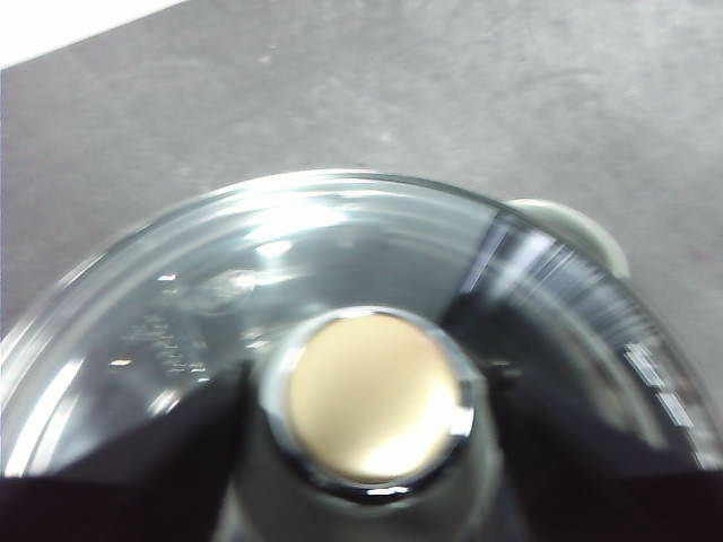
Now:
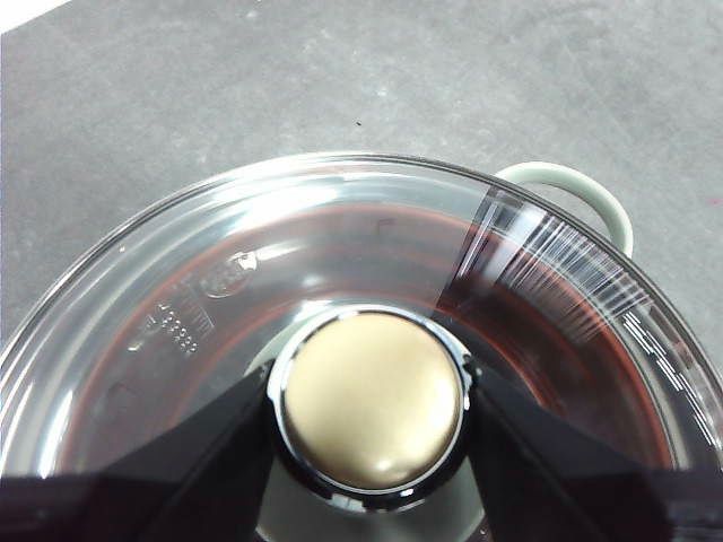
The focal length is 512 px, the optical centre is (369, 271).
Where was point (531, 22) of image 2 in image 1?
[529, 82]
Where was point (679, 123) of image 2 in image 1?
[669, 182]
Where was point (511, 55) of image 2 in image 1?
[509, 111]
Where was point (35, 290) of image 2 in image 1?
[26, 305]
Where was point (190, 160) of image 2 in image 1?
[194, 188]
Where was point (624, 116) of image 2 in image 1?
[616, 173]
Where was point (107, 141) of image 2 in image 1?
[114, 166]
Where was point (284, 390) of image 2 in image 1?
moved
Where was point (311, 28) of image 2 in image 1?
[320, 75]
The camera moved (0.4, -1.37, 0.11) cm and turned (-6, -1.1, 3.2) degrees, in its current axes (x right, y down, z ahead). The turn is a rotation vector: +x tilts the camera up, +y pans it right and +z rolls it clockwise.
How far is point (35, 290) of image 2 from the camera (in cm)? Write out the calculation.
Same point in image 1: (26, 305)
Lens distortion: small
Without the rotation = (26, 305) rotated by (6, 1.1, -3.2) degrees = (42, 270)
Disparity in y = 270 - 290 = -20 px
Pixels from centre = 270 - 271 = -1 px
Depth = (focal length · move down - pixels from centre · move ahead) / disparity = (512 · (-1.37) - (-1) · 0.11) / (-20) = (-701.44 - (-0.11)) / (-20) = -701.33 / (-20) = 35.1 cm
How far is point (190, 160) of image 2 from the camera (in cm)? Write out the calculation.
Same point in image 1: (194, 188)
Lens distortion: small
Without the rotation = (194, 188) rotated by (6, 1.1, -3.2) degrees = (195, 142)
Disparity in y = 142 - 160 = -18 px
Pixels from centre = 142 - 271 = -129 px
Depth = (focal length · move down - pixels from centre · move ahead) / disparity = (512 · (-1.37) - (-129) · 0.11) / (-18) = (-701.44 - (-14.19)) / (-18) = -687.25 / (-18) = 38.2 cm
